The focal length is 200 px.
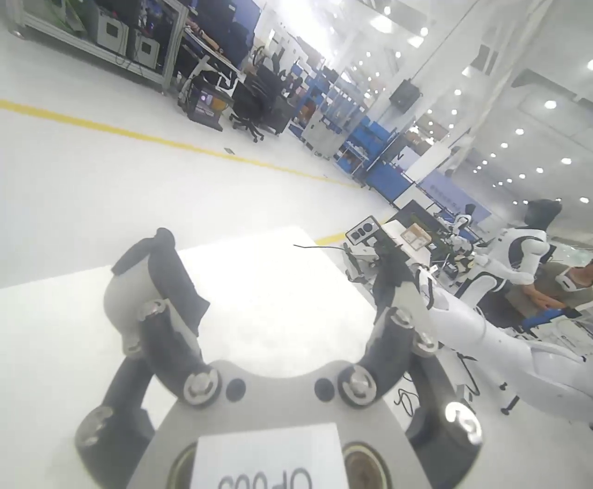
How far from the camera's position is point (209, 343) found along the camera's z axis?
1.235 ft

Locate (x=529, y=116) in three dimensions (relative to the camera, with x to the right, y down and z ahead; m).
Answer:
(5.108, -2.633, 4.311)

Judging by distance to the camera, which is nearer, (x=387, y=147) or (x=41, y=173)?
(x=41, y=173)

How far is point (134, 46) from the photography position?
220.3 centimetres

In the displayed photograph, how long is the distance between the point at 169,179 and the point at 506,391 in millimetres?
4384

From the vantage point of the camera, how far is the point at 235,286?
49.4cm

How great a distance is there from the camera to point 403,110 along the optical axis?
4.662 metres

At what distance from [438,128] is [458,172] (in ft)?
4.069

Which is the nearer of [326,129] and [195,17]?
[195,17]

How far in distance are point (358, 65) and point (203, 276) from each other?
21.657ft

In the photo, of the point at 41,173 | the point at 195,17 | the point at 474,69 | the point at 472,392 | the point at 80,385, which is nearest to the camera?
the point at 80,385

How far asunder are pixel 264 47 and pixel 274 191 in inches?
100.60

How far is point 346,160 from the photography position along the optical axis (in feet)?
17.977

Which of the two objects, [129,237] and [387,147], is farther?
[387,147]

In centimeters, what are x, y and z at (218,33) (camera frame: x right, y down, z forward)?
(-79.6, -251.7, 247.6)

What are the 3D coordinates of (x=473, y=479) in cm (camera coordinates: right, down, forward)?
(126.3, 158.7, 138.6)

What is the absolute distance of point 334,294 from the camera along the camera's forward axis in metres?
0.700

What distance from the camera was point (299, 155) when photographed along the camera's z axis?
4.536 m

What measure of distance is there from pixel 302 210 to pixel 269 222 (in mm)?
783

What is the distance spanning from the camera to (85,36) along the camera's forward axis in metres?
2.005

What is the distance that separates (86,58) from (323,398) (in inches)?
140.48

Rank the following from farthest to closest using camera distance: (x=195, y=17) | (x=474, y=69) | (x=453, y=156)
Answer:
(x=453, y=156)
(x=474, y=69)
(x=195, y=17)

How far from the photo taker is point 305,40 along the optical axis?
4.976 m
